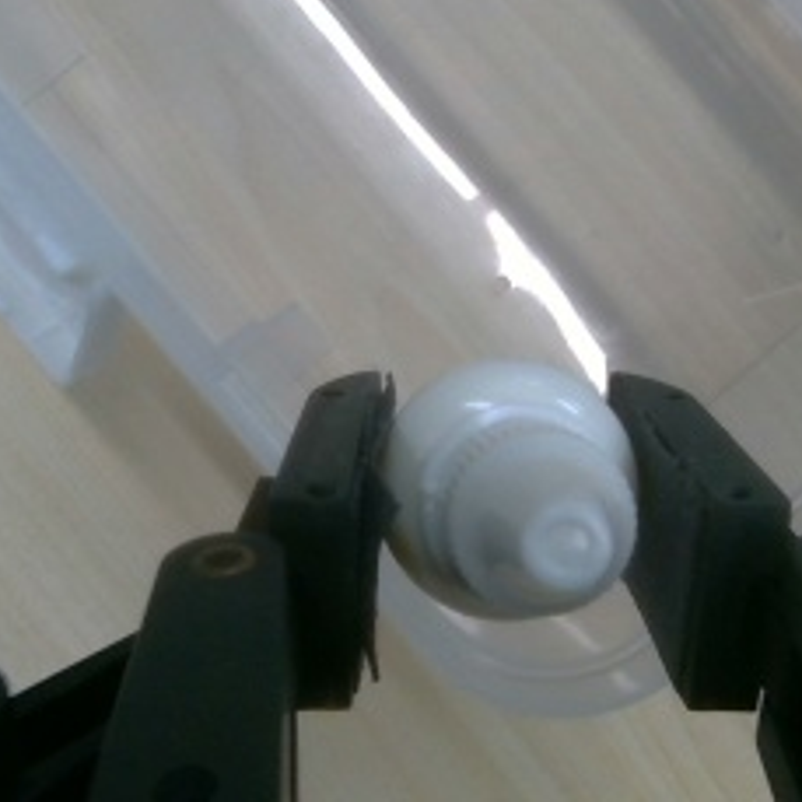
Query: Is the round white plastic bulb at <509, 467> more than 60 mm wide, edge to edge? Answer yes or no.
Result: No
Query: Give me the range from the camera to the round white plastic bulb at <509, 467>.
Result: 7.9 cm
